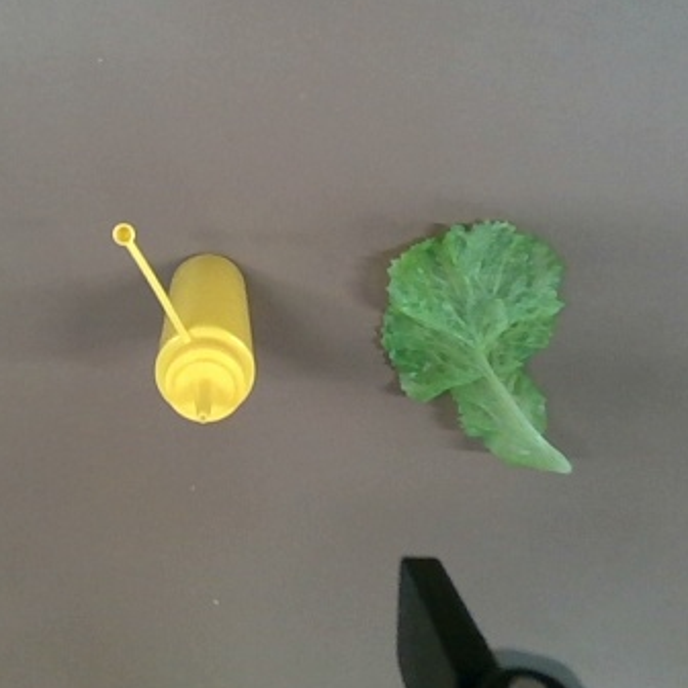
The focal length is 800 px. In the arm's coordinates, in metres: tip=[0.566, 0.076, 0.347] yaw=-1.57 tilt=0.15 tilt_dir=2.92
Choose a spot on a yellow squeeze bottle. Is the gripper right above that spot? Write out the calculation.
Yellow squeeze bottle: pixel (205, 349)
Spot straight below the gripper: (222, 234)
Offset right in the picture ≈ -0.004 m
Offset up in the picture ≈ -0.024 m
Picture right, in the arm's axes = (cos(yaw), sin(yaw)) = (cos(-1.57), sin(-1.57)) = (0.001, -1.000)
Picture up, in the arm's axes = (-sin(yaw), cos(yaw)) = (1.000, 0.001)
Move = offset right × picture right + offset up × picture up = -0.004 × (0.001, -1.000) + (-0.024) × (1.000, 0.001) = (-0.024, 0.004) m
Goal = tip + move = (0.566, 0.076) + (-0.024, 0.004) = (0.542, 0.080) m
Distance to move = √((-0.024)² + 0.004²) = 0.024 m
Lined up (within 0.02 m)? 0.024 ≥ 0.02, so no
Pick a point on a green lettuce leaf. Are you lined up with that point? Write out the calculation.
Green lettuce leaf: pixel (474, 291)
Spot straight below the gripper: (222, 234)
Offset right in the picture ≈ 0.155 m
Offset up in the picture ≈ -0.033 m
Picture right, in the arm's axes = (cos(yaw), sin(yaw)) = (cos(-1.57), sin(-1.57)) = (0.001, -1.000)
Picture up, in the arm's axes = (-sin(yaw), cos(yaw)) = (1.000, 0.001)
Move = offset right × picture right + offset up × picture up = 0.155 × (0.001, -1.000) + (-0.033) × (1.000, 0.001) = (-0.033, -0.155) m
Goal = tip + move = (0.566, 0.076) + (-0.033, -0.155) = (0.533, -0.079) m
Distance to move = √((-0.033)² + (-0.155)²) = 0.158 m
Lined up (within 0.02 m)? 0.158 ≥ 0.02, so no
